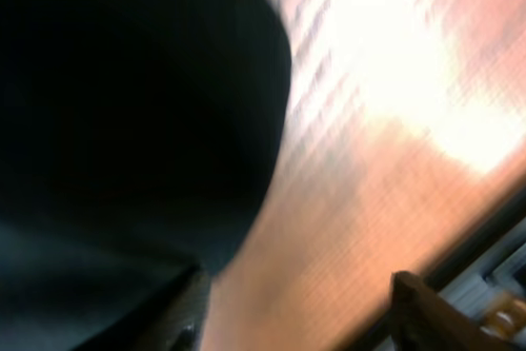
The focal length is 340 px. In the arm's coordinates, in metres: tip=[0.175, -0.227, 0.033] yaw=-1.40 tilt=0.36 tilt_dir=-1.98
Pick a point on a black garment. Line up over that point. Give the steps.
Black garment: pixel (128, 64)
Spot straight below the gripper: (265, 185)
Offset right in the image ≈ -0.034 m
Offset up in the image ≈ 0.050 m
Image right, in the arm's axes = (cos(yaw), sin(yaw)) = (cos(-1.40), sin(-1.40)) = (0.170, -0.985)
Image up, in the arm's axes = (-sin(yaw), cos(yaw)) = (0.985, 0.170)
Move = offset right × image right + offset up × image up = -0.034 × (0.170, -0.985) + 0.050 × (0.985, 0.170) = (0.043, 0.042) m
Target = tip + move = (0.175, -0.227) + (0.043, 0.042) = (0.218, -0.185) m
Length of the move = √(0.043² + 0.042²) = 0.060 m
Lined up already (within 0.02 m)? 0.060 ≥ 0.02, so no
